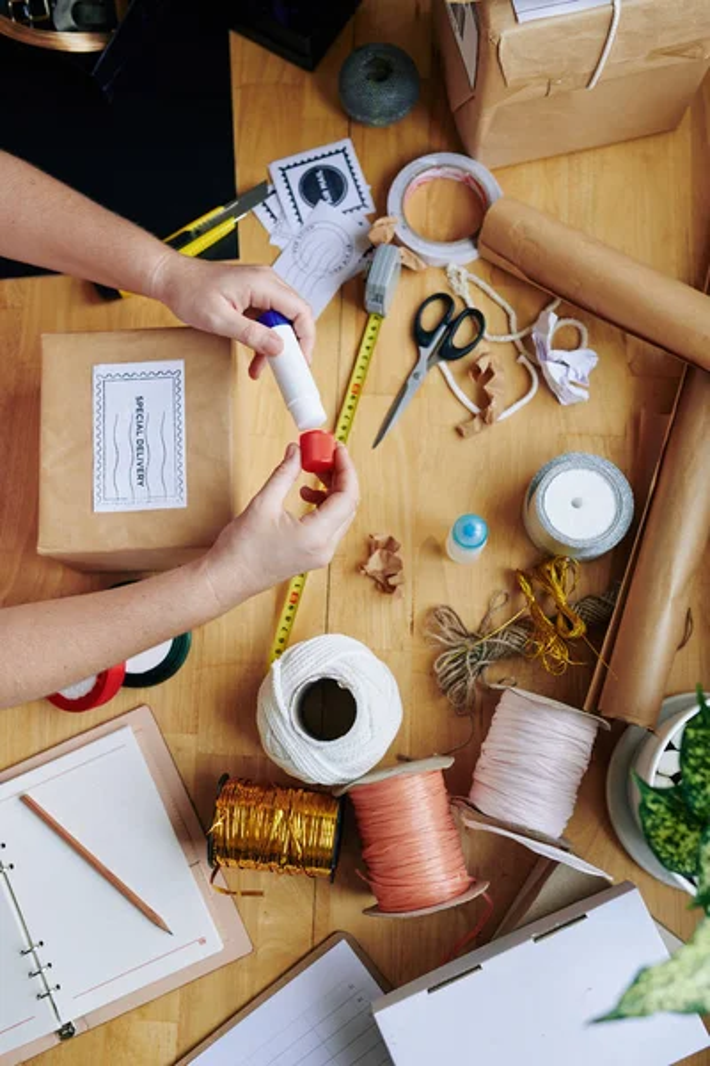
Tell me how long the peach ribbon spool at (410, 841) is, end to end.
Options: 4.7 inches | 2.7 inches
4.7 inches
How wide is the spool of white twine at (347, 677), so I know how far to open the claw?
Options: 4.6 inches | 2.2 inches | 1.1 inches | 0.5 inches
4.6 inches
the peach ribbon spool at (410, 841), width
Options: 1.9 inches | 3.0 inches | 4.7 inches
3.0 inches
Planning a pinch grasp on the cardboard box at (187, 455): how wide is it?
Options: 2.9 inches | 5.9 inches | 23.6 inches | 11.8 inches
5.9 inches
